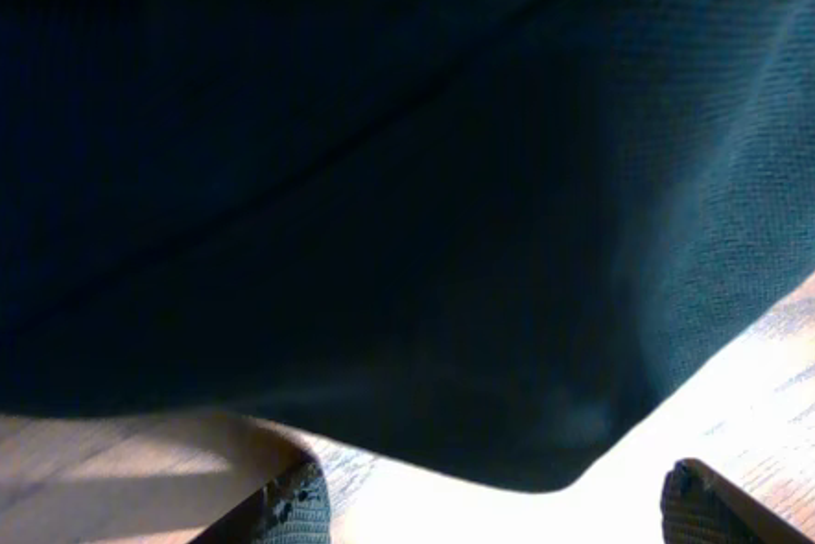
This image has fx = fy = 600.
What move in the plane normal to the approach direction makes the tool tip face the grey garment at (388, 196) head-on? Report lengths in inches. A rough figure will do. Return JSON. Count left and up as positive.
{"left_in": 1, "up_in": 2}
